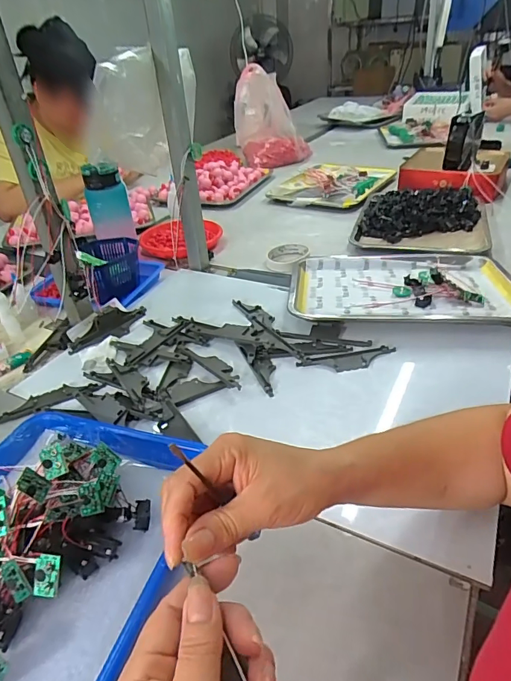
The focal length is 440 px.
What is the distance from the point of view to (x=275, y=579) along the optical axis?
1.211 feet

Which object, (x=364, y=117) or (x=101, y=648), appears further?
(x=364, y=117)

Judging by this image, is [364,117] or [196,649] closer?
[196,649]

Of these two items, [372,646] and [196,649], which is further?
[372,646]

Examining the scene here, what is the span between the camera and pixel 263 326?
66.7 centimetres

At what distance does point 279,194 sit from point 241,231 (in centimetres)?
24.4

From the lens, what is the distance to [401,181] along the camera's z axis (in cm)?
111.8

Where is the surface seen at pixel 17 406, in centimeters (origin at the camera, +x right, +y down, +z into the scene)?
(-31.1, 8.6, 58.1)

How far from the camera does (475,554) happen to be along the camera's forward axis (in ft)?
1.226

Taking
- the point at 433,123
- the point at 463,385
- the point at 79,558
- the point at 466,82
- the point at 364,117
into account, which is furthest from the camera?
the point at 466,82

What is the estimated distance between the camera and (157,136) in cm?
75.4

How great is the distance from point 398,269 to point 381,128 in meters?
1.379

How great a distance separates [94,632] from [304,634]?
0.534 feet

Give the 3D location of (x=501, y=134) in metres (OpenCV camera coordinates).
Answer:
(0.939, -0.788, 1.691)

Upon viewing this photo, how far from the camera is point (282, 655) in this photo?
1.057ft

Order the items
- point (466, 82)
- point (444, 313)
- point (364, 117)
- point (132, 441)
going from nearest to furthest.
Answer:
1. point (132, 441)
2. point (444, 313)
3. point (364, 117)
4. point (466, 82)

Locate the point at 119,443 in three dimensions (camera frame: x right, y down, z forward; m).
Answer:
(-0.152, 0.116, 0.496)

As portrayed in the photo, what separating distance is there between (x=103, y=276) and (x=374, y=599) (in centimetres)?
63.7

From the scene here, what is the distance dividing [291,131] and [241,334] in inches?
45.67

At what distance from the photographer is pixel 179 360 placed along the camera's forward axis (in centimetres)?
62.5

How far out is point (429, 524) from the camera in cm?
39.6

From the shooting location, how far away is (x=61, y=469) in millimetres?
388

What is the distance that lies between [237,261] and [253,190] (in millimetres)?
429
